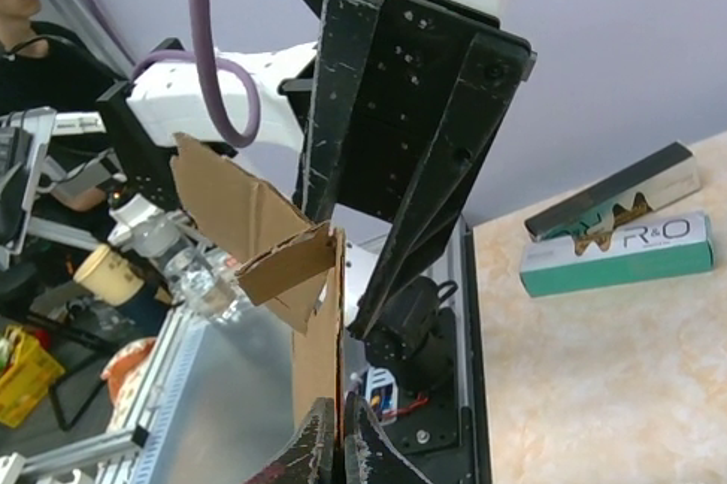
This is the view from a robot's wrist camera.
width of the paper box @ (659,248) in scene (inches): 2.1
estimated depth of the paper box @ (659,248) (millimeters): 574
